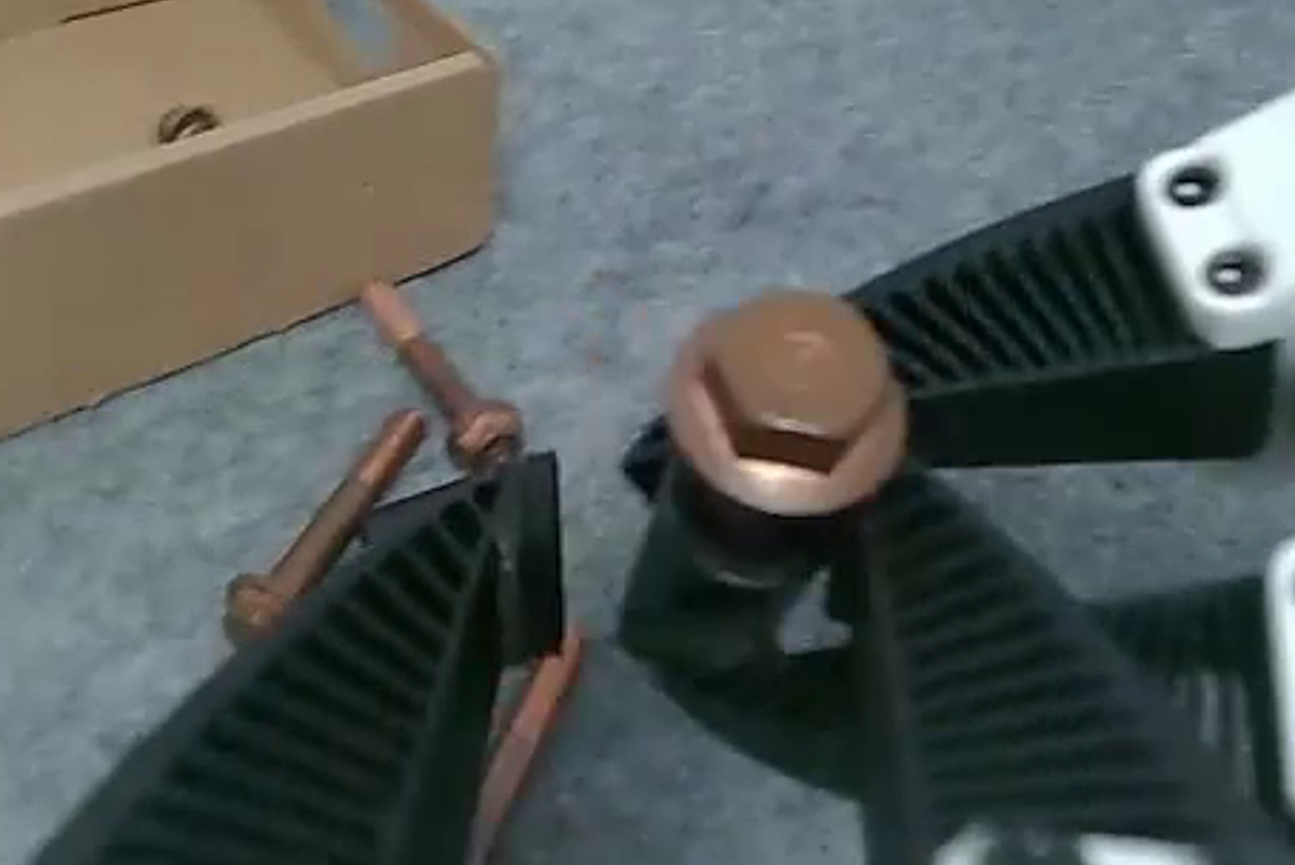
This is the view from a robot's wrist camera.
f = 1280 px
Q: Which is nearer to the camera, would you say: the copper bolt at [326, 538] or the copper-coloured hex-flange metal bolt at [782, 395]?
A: copper-coloured hex-flange metal bolt
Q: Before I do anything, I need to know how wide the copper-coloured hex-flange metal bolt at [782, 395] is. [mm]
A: 20
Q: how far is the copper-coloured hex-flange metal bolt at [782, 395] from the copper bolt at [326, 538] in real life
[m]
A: 0.196
